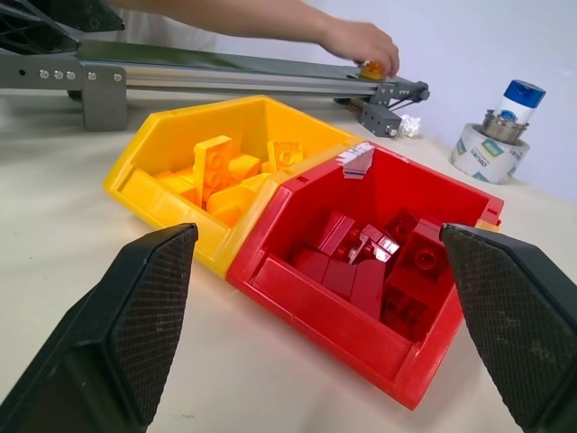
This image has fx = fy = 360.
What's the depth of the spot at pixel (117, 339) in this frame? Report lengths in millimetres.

59mm.

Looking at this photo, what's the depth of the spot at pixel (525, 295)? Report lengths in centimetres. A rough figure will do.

7cm.

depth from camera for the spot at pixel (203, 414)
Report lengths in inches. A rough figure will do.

6in.

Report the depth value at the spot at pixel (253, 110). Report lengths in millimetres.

332mm.

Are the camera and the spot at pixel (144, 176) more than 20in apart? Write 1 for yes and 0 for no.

0

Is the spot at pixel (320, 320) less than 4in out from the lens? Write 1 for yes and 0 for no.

0

